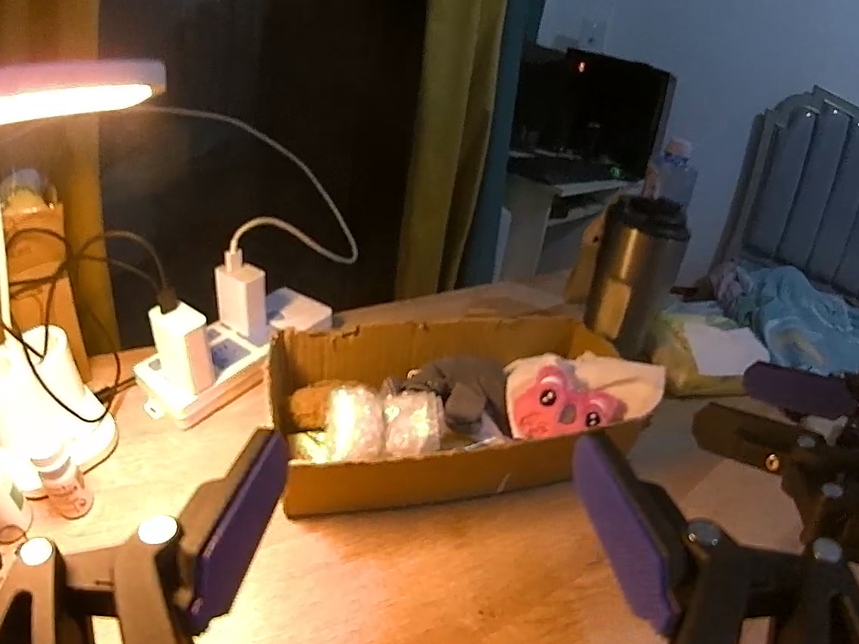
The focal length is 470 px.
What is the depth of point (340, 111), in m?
0.883
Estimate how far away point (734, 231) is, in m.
1.737
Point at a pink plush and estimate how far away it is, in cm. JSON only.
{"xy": [553, 404], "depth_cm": 31.8}
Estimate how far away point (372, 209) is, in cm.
103.5
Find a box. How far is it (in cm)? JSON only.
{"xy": [368, 353], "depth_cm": 35.6}
